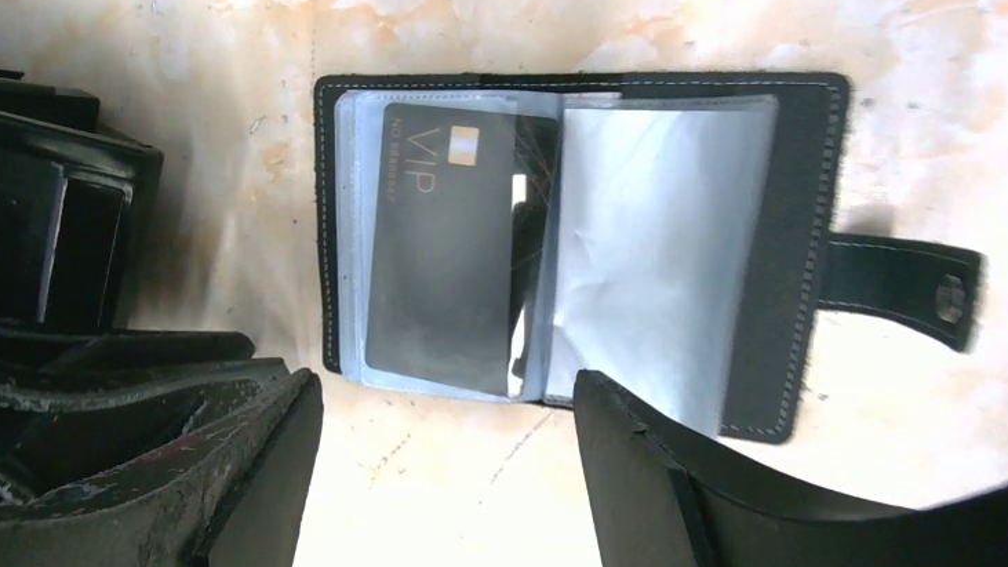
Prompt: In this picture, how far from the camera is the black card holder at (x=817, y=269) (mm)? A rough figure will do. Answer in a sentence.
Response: The estimated depth of the black card holder at (x=817, y=269) from the camera is 166 mm.

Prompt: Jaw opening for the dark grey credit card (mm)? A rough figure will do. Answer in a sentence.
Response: A gripper closing on the dark grey credit card needs an opening of about 44 mm.

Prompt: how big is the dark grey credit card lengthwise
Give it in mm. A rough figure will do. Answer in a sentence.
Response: The physical length of the dark grey credit card comes to roughly 84 mm.

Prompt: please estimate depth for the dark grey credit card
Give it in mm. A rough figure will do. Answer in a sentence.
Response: The picture puts the dark grey credit card at a depth of 186 mm.

